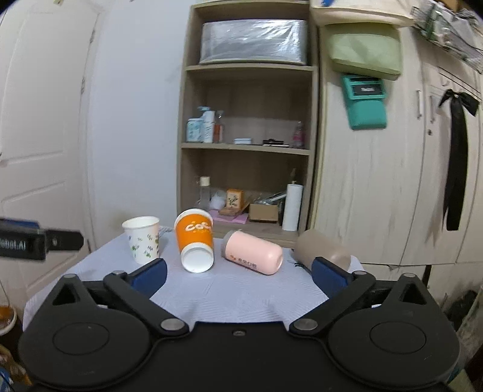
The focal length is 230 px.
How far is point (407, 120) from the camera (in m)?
0.551
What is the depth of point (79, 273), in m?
0.335
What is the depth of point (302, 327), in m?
0.055
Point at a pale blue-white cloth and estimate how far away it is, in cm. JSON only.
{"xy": [228, 293], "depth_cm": 35.4}
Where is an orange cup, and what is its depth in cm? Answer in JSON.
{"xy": [193, 225], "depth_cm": 44.4}
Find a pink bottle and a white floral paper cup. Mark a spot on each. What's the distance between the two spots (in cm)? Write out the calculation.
Pink bottle: pixel (255, 253), depth ≈ 40.5 cm
White floral paper cup: pixel (141, 230), depth ≈ 38.2 cm
Difference in the image plane ≈ 21.2 cm
Depth difference = 40.5 − 38.2 = 2.3 cm
Total distance = √(difference in the image plane² + depth difference²) = √(21.2² + 2.3²) = 21.3 cm
